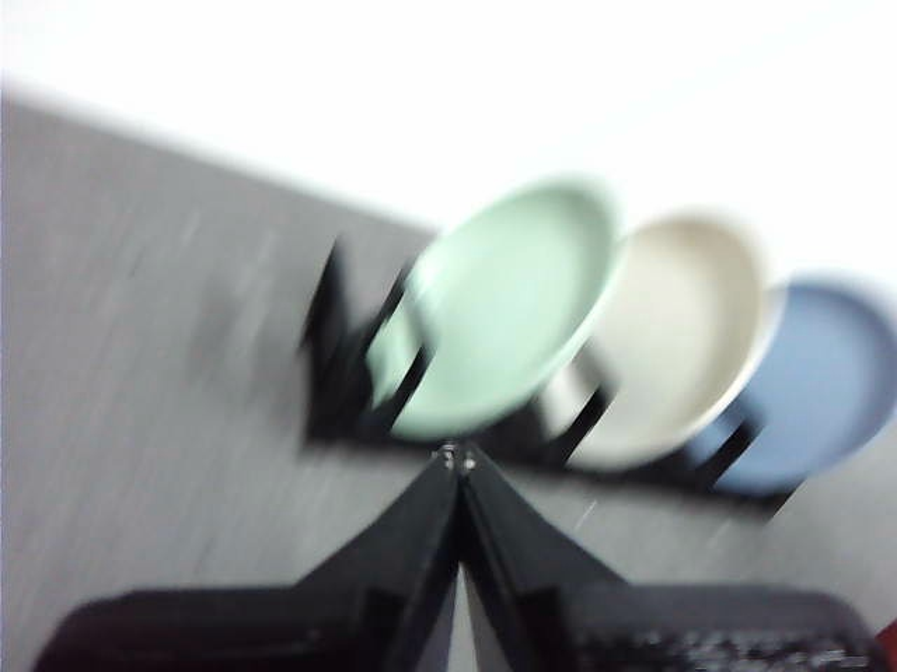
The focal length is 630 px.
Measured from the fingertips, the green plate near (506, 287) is 13 inches away.
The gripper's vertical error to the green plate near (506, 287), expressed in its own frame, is 2 inches down.
